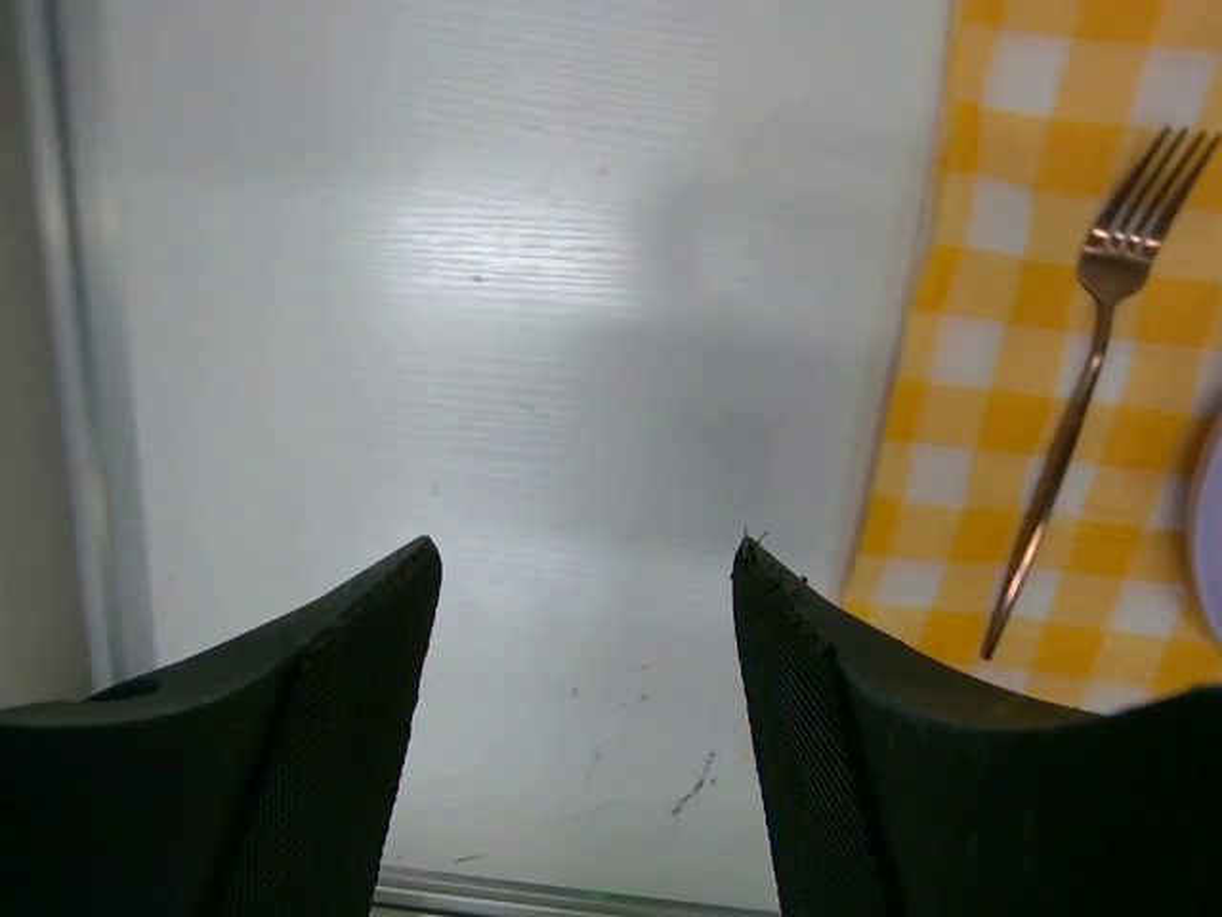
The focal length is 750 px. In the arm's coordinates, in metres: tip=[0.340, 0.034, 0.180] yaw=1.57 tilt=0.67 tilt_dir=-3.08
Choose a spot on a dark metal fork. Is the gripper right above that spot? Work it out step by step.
Dark metal fork: at (1131, 228)
Where the gripper would land: (621, 419)
Gap right in the picture ≈ 0.191 m
Gap up in the picture ≈ 0.076 m
Picture right, in the arm's axes = (cos(yaw), sin(yaw)) = (cos(1.57), sin(1.57)) = (0.001, 1.000)
Picture up, in the arm's axes = (-sin(yaw), cos(yaw)) = (-1.000, 0.001)
Move = gap right * picture right + gap up * picture up = 0.191 * (0.001, 1.000) + 0.076 * (-1.000, 0.001) = (-0.076, 0.191) m
Goal = tip + move = (0.340, 0.034) + (-0.076, 0.191) = (0.264, 0.225) m
Distance to move = sqrt((-0.076)^2 + 0.191^2) = 0.206 m
Lined up (within 0.02 m)? 0.206 >= 0.02, so no
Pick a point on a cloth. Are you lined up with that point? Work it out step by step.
Cloth: at (1062, 86)
Where the gripper would land: (621, 419)
Gap right in the picture ≈ 0.159 m
Gap up in the picture ≈ 0.124 m
Picture right, in the arm's axes = (cos(yaw), sin(yaw)) = (cos(1.57), sin(1.57)) = (0.001, 1.000)
Picture up, in the arm's axes = (-sin(yaw), cos(yaw)) = (-1.000, 0.001)
Move = gap right * picture right + gap up * picture up = 0.159 * (0.001, 1.000) + 0.124 * (-1.000, 0.001) = (-0.124, 0.159) m
Goal = tip + move = (0.340, 0.034) + (-0.124, 0.159) = (0.216, 0.193) m
Distance to move = sqrt((-0.124)^2 + 0.159^2) = 0.202 m
Lined up (within 0.02 m)? 0.202 >= 0.02, so no
